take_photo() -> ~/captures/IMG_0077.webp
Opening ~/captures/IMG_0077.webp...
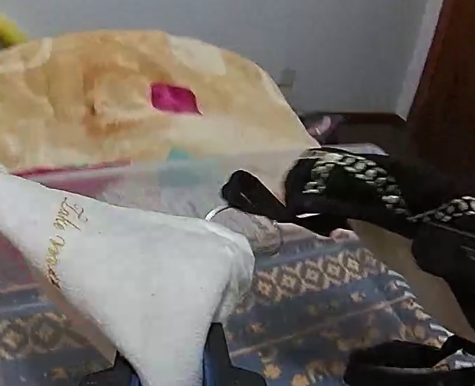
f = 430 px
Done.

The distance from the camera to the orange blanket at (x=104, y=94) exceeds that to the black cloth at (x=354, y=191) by 51 cm.
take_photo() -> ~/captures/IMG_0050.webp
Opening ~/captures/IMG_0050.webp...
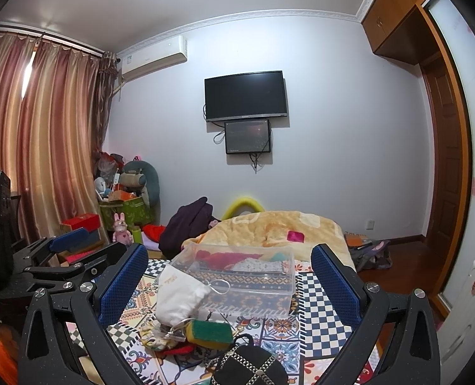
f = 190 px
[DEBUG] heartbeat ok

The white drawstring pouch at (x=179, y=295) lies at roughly 26 cm from the camera.
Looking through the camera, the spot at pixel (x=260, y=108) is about 157 cm away.
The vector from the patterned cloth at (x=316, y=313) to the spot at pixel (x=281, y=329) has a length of 8 cm.
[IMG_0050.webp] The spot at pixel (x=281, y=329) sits 28 cm from the camera.
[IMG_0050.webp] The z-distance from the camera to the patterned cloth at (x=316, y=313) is 30 cm.
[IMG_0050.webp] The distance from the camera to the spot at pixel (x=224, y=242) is 94 cm.
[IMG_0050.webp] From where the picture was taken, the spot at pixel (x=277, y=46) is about 148 cm away.
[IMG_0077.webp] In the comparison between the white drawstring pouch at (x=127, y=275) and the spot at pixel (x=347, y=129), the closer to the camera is the white drawstring pouch at (x=127, y=275).
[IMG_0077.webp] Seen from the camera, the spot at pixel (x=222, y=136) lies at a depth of 64 cm.
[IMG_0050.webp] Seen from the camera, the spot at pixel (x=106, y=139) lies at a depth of 196 cm.
